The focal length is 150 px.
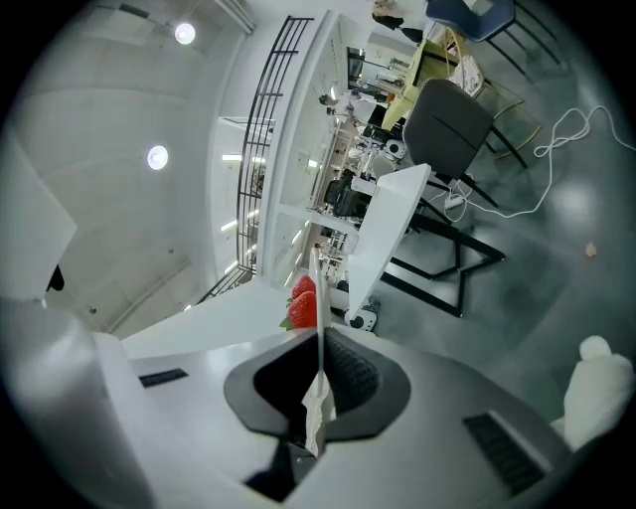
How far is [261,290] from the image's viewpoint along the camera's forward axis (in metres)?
2.491

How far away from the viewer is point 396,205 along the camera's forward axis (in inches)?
22.55

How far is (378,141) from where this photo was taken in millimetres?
2694

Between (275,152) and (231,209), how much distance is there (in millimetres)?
4337

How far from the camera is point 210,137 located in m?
3.126

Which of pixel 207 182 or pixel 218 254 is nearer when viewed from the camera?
pixel 207 182

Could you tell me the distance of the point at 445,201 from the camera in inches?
44.20

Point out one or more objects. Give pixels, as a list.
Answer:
- strawberries (303, 301)

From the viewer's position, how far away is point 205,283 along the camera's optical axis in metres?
5.677

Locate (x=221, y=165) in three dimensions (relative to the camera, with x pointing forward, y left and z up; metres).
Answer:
(4.515, 3.704, 3.347)

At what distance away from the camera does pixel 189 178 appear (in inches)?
135.21

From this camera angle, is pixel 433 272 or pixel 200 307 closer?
pixel 433 272

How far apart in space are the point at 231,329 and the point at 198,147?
5.036 m

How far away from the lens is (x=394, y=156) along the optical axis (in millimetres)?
2643

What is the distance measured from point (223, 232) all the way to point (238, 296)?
5.223m

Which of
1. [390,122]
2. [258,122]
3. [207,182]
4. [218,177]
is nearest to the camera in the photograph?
[390,122]

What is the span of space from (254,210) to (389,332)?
4.400 metres

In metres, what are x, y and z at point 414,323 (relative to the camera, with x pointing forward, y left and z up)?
(1.169, -0.859, -0.623)
